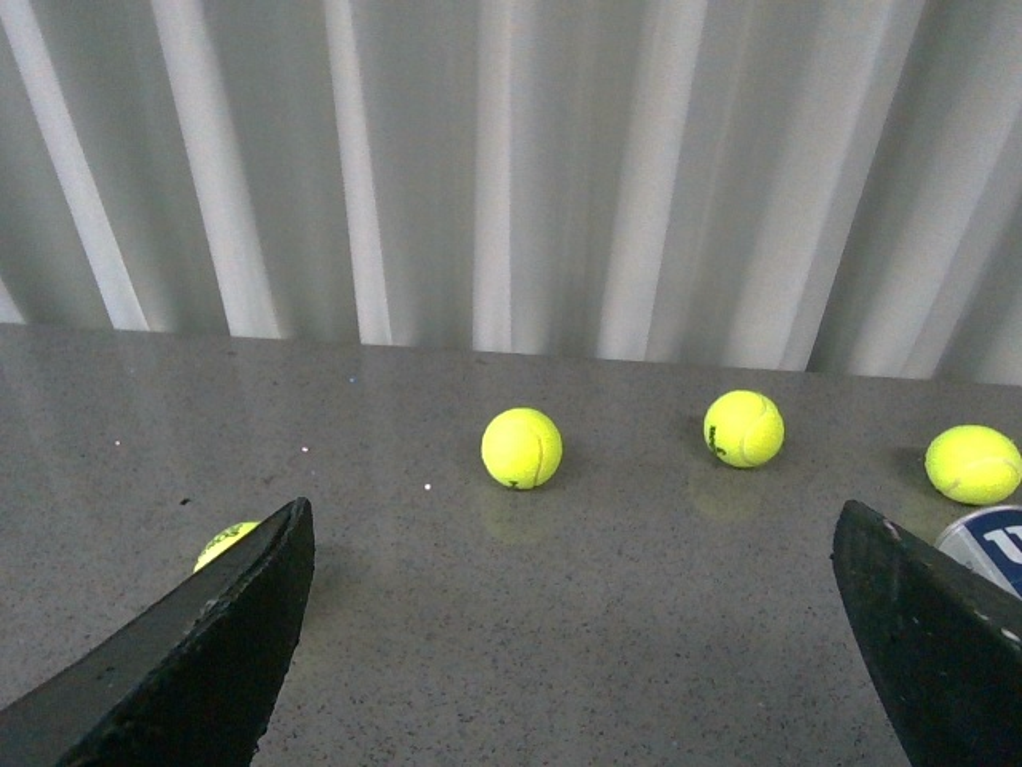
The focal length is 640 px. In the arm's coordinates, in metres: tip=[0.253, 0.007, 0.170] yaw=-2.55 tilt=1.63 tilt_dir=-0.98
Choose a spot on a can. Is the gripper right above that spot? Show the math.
Can: at (981, 542)
Spot straight below the gripper: below the image
Offset right in the image ≈ 0.241 m
Offset up in the image ≈ 0.176 m
Image right, in the arm's axes = (cos(yaw), sin(yaw)) = (cos(-2.55), sin(-2.55)) = (-0.830, -0.558)
Image up, in the arm's axes = (-sin(yaw), cos(yaw)) = (0.558, -0.830)
Move = offset right × image right + offset up × image up = 0.241 × (-0.830, -0.558) + 0.176 × (0.558, -0.830) = (-0.102, -0.281) m
Goal = tip + move = (0.253, 0.007) + (-0.102, -0.281) = (0.151, -0.274) m
Distance to move = √((-0.102)² + (-0.281)²) = 0.299 m
Lined up (within 0.02 m)? 0.299 ≥ 0.02, so no
